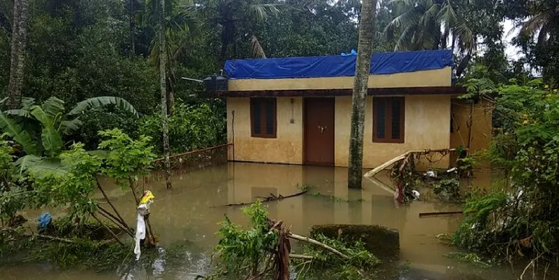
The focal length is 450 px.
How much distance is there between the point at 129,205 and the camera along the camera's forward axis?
988cm

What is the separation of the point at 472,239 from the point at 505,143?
1484mm

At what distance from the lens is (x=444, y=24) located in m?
22.3

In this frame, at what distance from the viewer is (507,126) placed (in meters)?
7.61

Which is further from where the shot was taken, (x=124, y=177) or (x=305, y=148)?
(x=305, y=148)

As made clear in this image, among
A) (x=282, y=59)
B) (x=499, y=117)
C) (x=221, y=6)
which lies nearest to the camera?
(x=499, y=117)

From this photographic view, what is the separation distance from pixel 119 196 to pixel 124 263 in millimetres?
4842

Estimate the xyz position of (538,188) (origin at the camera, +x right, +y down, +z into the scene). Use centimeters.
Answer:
(336, 63, 580)

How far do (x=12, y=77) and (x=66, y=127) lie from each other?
201 cm

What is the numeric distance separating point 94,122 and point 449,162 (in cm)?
1124

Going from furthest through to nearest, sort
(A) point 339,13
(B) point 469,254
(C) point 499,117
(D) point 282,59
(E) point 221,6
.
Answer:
(A) point 339,13, (E) point 221,6, (D) point 282,59, (C) point 499,117, (B) point 469,254

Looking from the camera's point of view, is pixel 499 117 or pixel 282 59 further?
pixel 282 59

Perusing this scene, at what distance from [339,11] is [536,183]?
83.3 ft

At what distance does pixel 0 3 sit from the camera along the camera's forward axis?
14.6 m

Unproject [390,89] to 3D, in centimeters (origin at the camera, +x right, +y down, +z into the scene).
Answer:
(336, -150, 1347)

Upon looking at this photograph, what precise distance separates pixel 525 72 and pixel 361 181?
40.8 feet

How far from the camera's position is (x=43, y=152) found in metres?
10.3

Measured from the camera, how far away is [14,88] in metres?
12.0

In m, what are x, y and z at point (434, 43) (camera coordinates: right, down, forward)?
(8.25, -5.12, 23.86)

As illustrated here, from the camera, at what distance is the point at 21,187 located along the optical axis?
738cm

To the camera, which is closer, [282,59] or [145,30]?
[282,59]

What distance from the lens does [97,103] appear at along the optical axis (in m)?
12.3

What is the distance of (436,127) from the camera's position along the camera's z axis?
13578 mm
